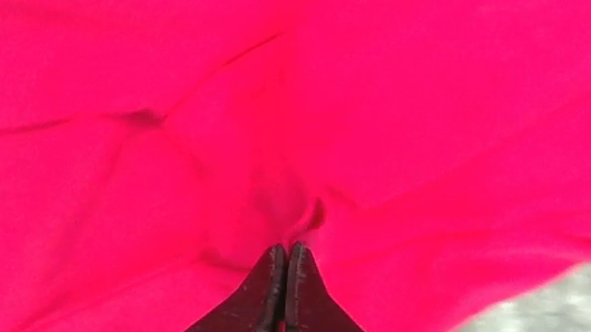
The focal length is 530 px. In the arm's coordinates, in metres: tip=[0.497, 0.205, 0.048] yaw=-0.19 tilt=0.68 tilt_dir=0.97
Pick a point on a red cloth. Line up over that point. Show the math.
Red cloth: at (449, 82)
Going straight down, the gripper lands at: (266, 230)
Offset right in the image ≈ 0.061 m
Offset up in the image ≈ 0.047 m
Image right, in the arm's axes = (cos(yaw), sin(yaw)) = (cos(-0.19), sin(-0.19)) = (0.982, -0.189)
Image up, in the arm's axes = (-sin(yaw), cos(yaw)) = (0.189, 0.982)
Move = offset right × image right + offset up × image up = 0.061 × (0.982, -0.189) + 0.047 × (0.189, 0.982) = (0.069, 0.035) m
Target = tip + move = (0.497, 0.205) + (0.069, 0.035) = (0.566, 0.240) m
Length of the move = √(0.069² + 0.035²) = 0.077 m
Lined up already (within 0.02 m)? 0.077 ≥ 0.02, so no
